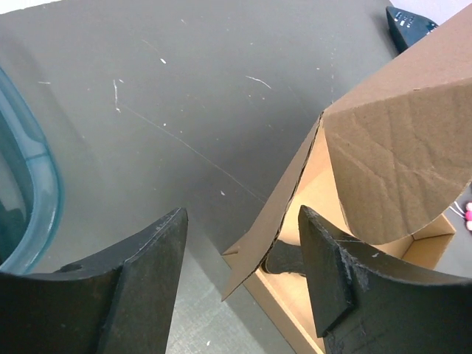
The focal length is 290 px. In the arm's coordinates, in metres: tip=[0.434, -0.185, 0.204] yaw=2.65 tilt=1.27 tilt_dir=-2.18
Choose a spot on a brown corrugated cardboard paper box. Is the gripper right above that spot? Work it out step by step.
Brown corrugated cardboard paper box: at (382, 162)
Where the gripper would land: (183, 253)
Gap right in the picture ~ 0.027 m
Gap up in the picture ~ 0.004 m
Picture right, in the arm's axes = (cos(yaw), sin(yaw)) = (cos(2.65), sin(2.65)) = (-0.882, 0.472)
Picture up, in the arm's axes = (-sin(yaw), cos(yaw)) = (-0.472, -0.882)
Move = gap right * picture right + gap up * picture up = 0.027 * (-0.882, 0.472) + 0.004 * (-0.472, -0.882) = (-0.026, 0.009) m
Target = tip + move = (0.434, -0.185) + (-0.026, 0.009) = (0.408, -0.176) m
Distance to move = sqrt((-0.026)**2 + 0.009**2) = 0.028 m
Lined up (within 0.02 m)? 0.028 >= 0.02, so no
